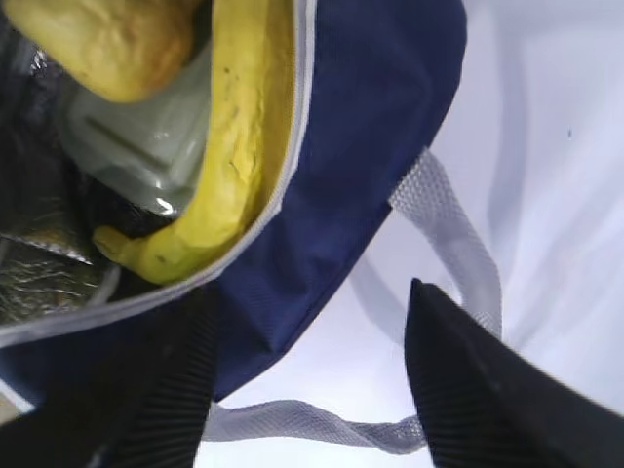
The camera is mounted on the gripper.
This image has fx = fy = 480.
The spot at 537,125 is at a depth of 10.2 inches.
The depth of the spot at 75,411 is 2.7 inches.
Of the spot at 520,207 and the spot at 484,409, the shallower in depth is the spot at 484,409.
